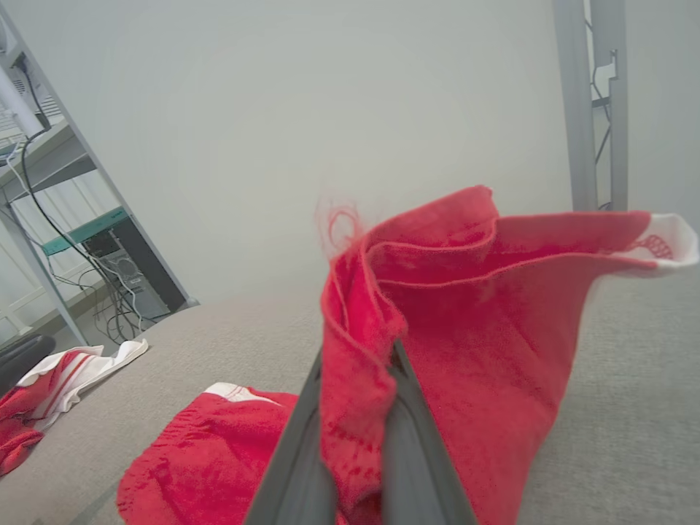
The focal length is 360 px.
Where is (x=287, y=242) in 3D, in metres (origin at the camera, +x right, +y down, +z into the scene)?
(-0.139, -0.043, 0.802)

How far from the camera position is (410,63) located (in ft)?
1.760

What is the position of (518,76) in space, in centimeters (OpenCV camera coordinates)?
(22.5, -24.9, 49.1)

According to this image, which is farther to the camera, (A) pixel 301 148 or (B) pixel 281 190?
(B) pixel 281 190

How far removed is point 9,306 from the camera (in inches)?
81.34

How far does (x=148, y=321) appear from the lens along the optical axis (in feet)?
5.563

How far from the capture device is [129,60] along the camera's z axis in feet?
2.370

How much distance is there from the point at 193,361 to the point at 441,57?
0.513 meters

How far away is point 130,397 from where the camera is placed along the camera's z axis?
0.379m

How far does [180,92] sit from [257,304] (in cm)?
47.9

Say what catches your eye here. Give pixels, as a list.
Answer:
- leg-end fabric (358, 409)

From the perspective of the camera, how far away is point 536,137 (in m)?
0.517

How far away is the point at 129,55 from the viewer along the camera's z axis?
2.347ft

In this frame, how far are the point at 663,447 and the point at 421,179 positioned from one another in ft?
1.683

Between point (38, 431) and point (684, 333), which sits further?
point (38, 431)

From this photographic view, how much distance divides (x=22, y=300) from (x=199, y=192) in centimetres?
211.9

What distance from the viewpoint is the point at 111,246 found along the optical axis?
5.156 ft

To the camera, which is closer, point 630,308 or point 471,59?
point 630,308
